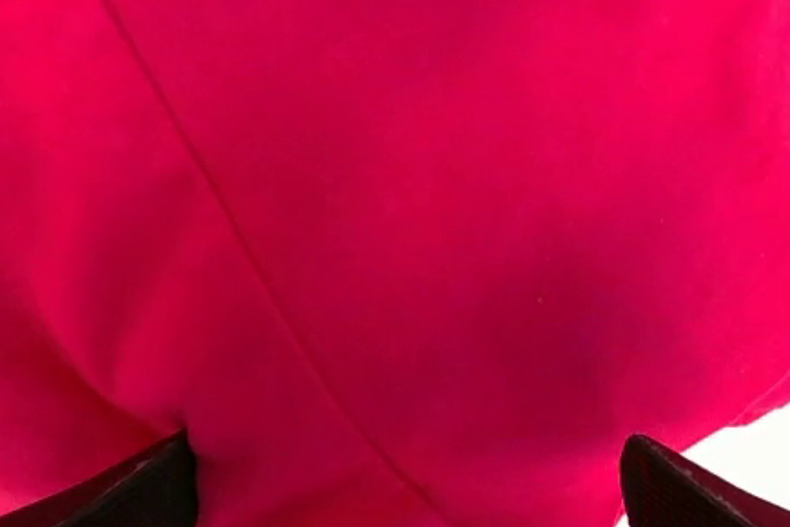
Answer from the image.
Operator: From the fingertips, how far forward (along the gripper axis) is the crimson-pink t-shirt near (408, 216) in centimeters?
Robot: 3 centimetres
